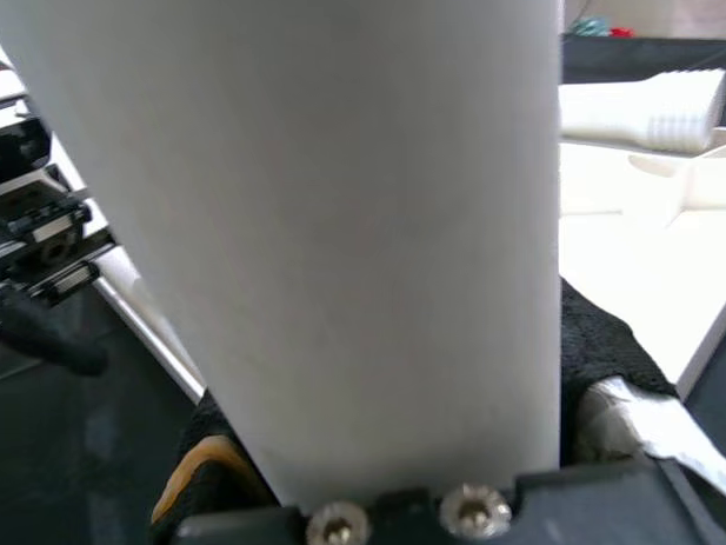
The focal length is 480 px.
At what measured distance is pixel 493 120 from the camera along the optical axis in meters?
0.05

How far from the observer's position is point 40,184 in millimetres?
224

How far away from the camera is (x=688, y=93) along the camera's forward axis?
0.29 m

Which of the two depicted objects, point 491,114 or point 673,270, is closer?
point 491,114

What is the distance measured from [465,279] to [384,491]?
0.03 m

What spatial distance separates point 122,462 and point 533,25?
21.1 cm

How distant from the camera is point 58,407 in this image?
212 millimetres

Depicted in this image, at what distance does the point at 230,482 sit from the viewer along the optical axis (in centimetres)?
6.6

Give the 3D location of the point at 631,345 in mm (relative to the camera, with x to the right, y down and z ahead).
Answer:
(37, 10, 66)

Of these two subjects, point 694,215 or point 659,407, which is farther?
point 694,215

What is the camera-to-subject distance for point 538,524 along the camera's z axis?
5.3 cm

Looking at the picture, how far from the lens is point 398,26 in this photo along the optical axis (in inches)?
1.58

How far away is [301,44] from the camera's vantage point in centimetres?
3.9

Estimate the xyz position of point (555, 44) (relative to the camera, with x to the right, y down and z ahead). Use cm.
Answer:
(2.0, -2.4, 4.9)

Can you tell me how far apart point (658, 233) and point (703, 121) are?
0.08 metres

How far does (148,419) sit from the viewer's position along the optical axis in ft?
0.68

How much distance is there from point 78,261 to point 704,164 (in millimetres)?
350

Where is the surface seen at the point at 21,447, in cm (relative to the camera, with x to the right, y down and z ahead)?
(-14.2, 7.3, 19.8)

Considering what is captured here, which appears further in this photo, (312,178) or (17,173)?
(17,173)

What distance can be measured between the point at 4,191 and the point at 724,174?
1.250 feet

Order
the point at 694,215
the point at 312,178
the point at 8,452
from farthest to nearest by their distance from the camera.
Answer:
the point at 694,215 → the point at 8,452 → the point at 312,178

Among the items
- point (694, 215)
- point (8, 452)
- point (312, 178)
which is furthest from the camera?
point (694, 215)

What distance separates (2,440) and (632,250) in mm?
322
